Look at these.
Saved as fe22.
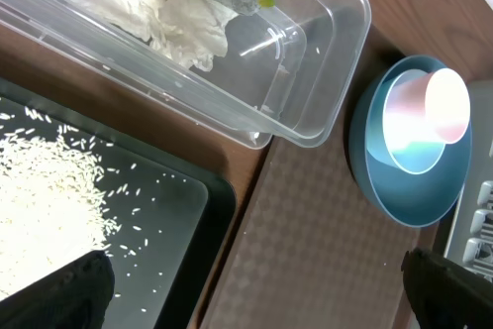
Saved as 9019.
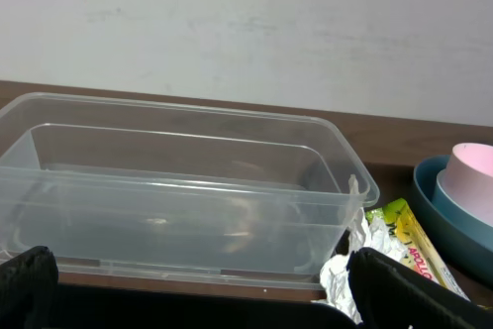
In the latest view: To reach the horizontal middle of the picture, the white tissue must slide left.
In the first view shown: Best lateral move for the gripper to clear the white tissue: right.
